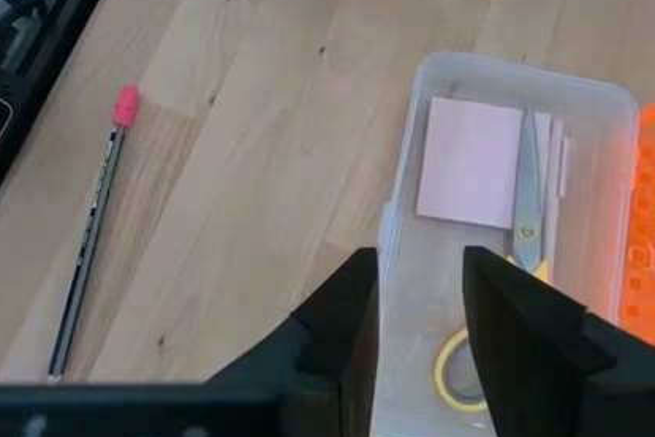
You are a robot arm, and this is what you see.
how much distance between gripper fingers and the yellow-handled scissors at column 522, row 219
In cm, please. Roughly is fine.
22
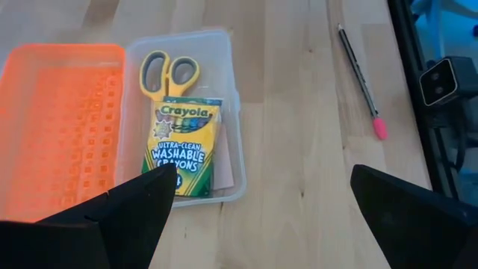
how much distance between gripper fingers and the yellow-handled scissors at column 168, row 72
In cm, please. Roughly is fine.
25
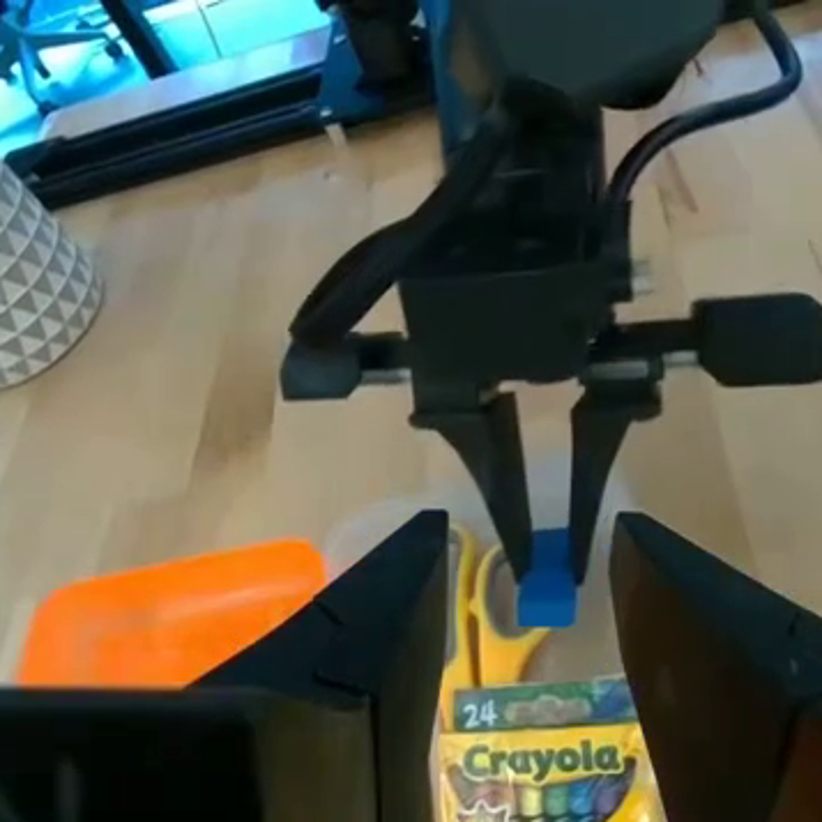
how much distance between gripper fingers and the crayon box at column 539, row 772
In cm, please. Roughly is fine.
16
